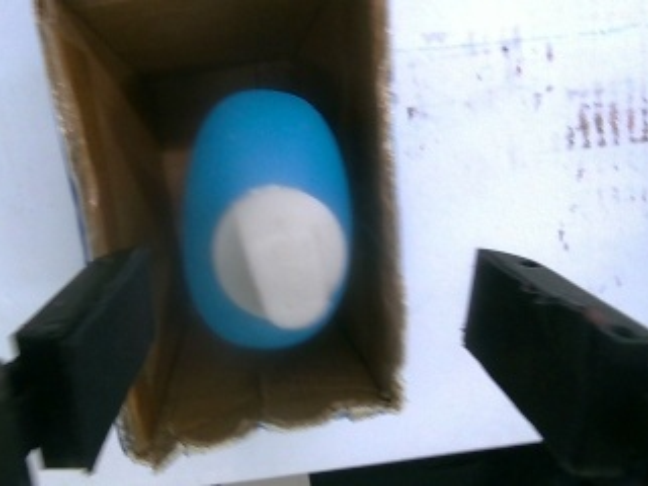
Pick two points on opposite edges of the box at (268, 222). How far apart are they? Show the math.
Actual size ≈ 9.6 cm
Endpoints: (86, 233), (396, 215)
Apparent size = √((396 - 86)² + (233 - 215)²) = 311 px
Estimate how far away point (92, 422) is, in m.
0.071
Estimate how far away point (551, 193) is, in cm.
31.4
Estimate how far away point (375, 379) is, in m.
0.160
